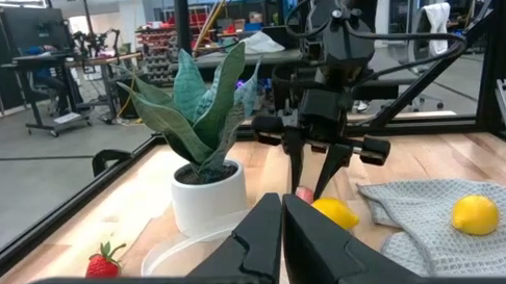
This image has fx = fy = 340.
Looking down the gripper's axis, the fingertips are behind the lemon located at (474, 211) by 0.213 m.
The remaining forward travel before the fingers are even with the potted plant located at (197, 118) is 0.291 m.
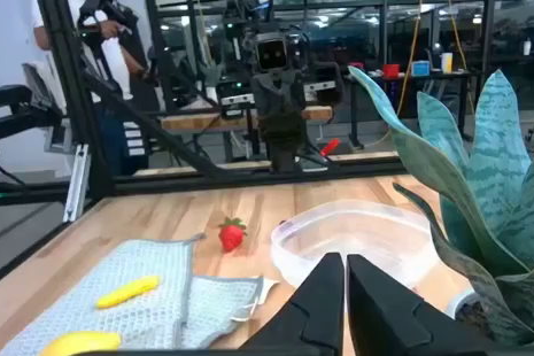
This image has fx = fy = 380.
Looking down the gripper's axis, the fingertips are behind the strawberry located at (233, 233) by 0.357 m.
